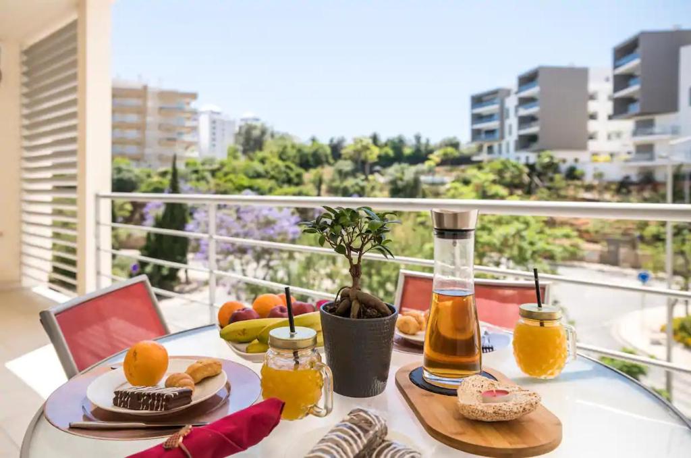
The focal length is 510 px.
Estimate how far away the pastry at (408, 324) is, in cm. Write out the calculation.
Edge pixels: (396, 324), (420, 324)
Physical size ≈ 4.4 cm
Apparent size = 420 − 396 = 24 px
Distance = focal length × physical size / apparent size = 510 × 4.4 / 24 = 93.5 cm
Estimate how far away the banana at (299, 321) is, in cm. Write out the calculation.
Edge pixels: (257, 337), (321, 328)
Physical size ≈ 10.7 cm
Apparent size = √((321 − 257)² + (337 − 328)²) = 65 px
Distance = focal length × physical size / apparent size = 510 × 10.7 / 65 = 84.0 cm
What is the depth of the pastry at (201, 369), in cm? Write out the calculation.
Edge pixels: (188, 375), (220, 362)
Physical size ≈ 4.9 cm
Apparent size = √((220 − 188)² + (375 − 362)²) = 35 px
Distance = focal length × physical size / apparent size = 510 × 4.9 / 35 = 71.4 cm
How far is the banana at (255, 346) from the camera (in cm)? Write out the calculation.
Edge pixels: (245, 347), (268, 347)
Physical size ≈ 3.7 cm
Apparent size = 268 − 245 = 23 px
Distance = focal length × physical size / apparent size = 510 × 3.7 / 23 = 82.0 cm
